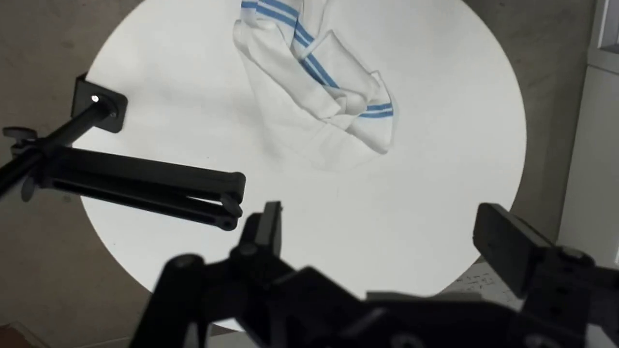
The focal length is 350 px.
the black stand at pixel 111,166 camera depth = 47.1cm
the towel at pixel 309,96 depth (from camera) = 57.5cm
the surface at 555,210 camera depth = 161.6cm
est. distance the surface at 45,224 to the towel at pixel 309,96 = 166.6cm
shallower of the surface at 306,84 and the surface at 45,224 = The surface at 306,84
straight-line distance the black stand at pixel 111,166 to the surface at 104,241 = 41.3cm
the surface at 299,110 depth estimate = 56.8cm
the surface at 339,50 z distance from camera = 57.5cm
